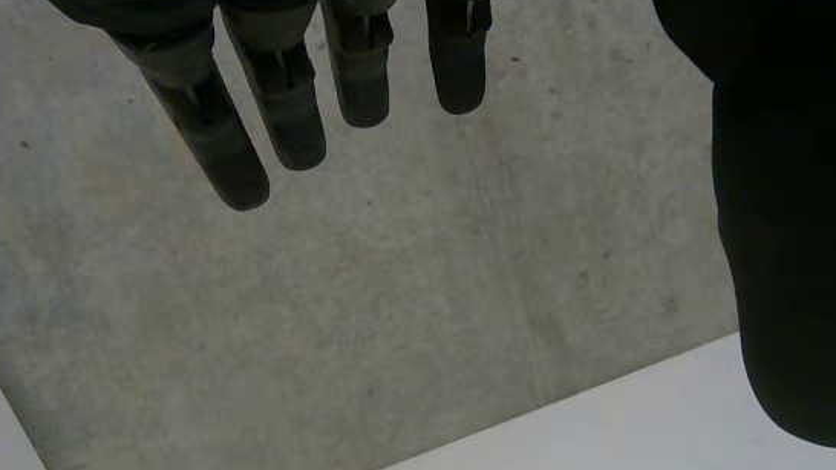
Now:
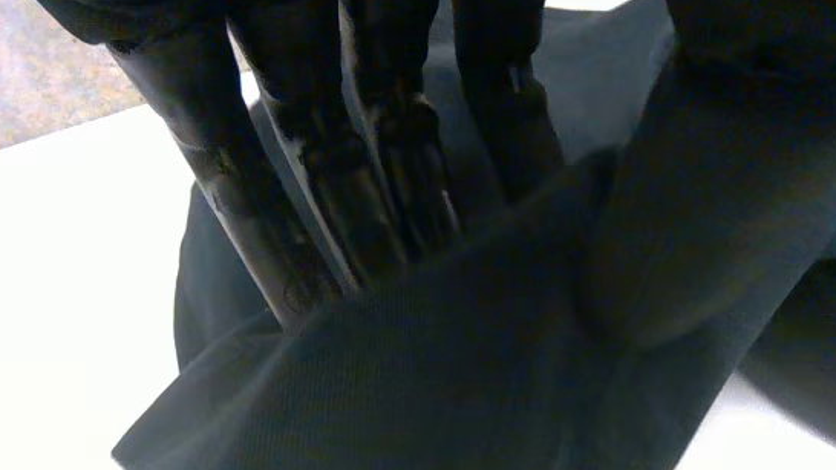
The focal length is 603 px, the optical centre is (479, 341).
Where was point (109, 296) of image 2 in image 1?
out of view
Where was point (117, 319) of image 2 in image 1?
out of view
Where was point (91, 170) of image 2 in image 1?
out of view
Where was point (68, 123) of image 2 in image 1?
out of view
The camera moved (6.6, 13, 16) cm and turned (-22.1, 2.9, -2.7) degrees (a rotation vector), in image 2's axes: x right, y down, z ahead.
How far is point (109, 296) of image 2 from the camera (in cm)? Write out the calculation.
In image 1: out of view, so can't triangulate
Depth ~ 35.2 cm
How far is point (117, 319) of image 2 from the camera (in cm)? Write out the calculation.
In image 1: out of view, so can't triangulate
Depth ~ 33.8 cm
